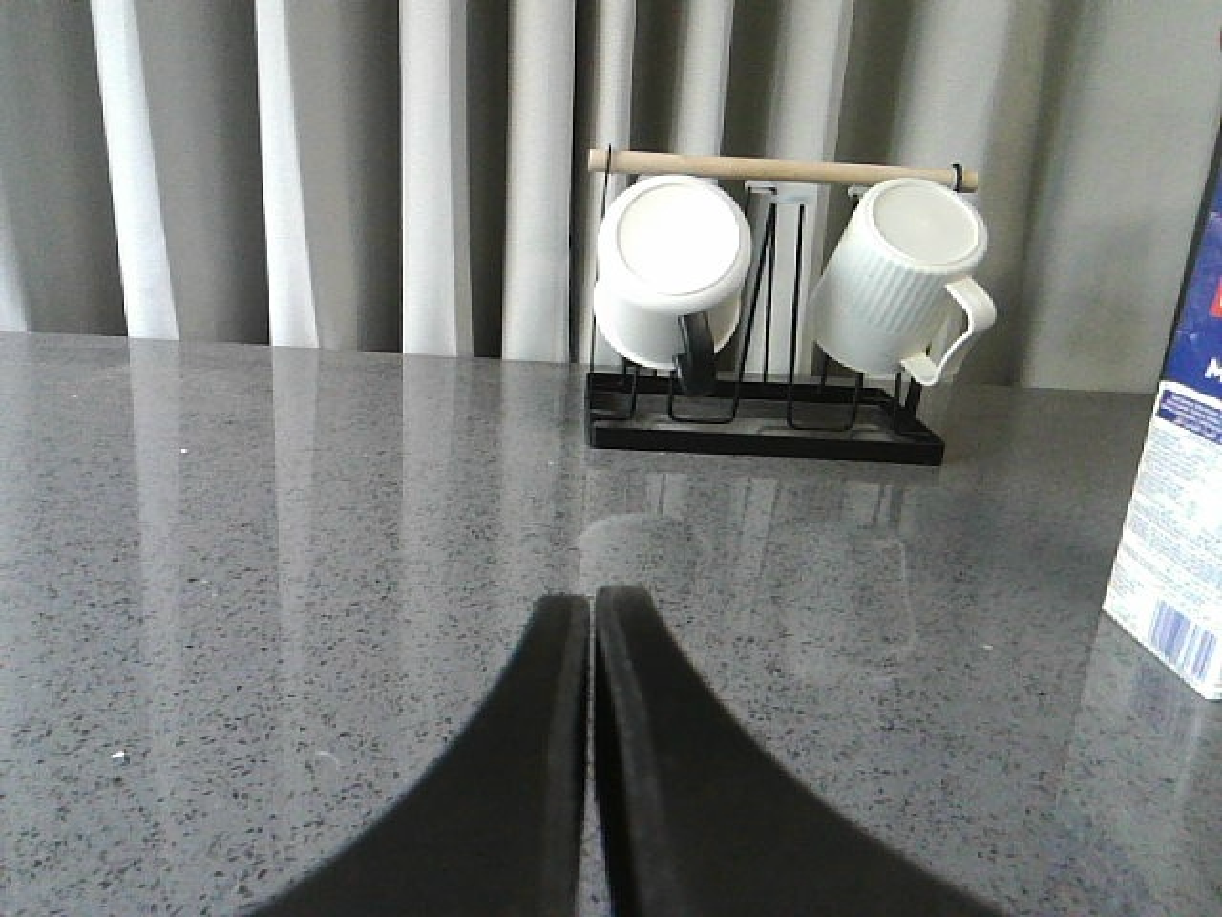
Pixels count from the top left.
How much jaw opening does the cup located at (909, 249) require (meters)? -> 0.099 m
